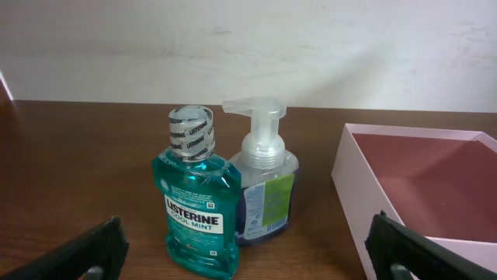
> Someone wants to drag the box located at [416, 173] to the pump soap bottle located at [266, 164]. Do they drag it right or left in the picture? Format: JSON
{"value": "left"}
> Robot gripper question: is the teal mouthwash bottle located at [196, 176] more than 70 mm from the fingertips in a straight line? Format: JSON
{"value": true}
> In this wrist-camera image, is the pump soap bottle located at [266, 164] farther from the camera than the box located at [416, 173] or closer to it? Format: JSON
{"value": "closer"}
